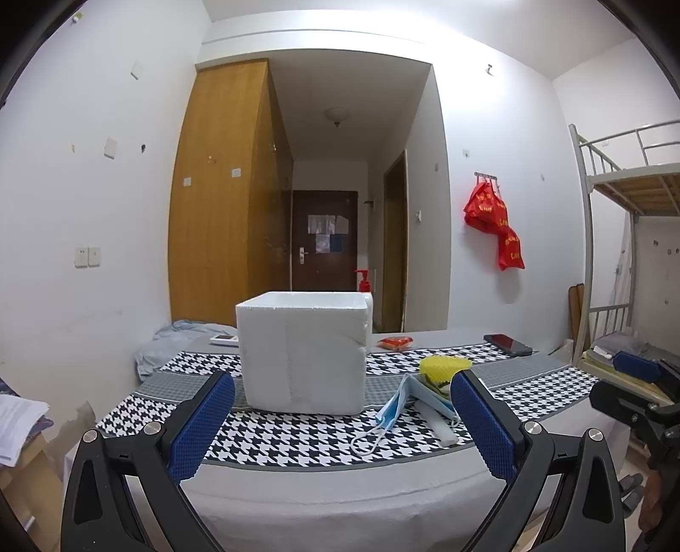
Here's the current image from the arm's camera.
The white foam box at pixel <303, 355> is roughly 17.5 cm across.
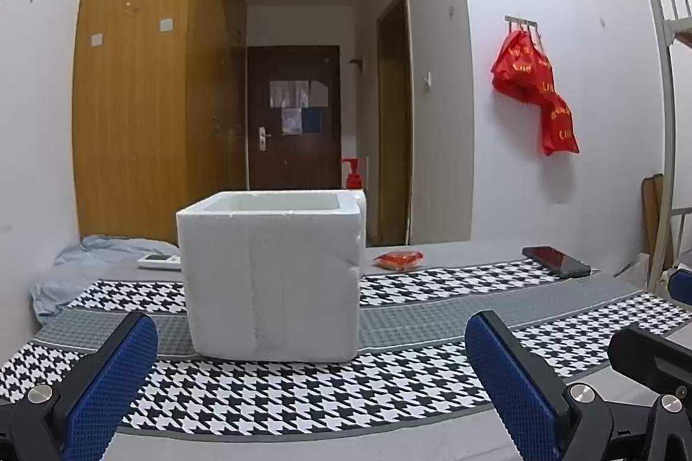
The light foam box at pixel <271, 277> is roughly 17.6 cm across.
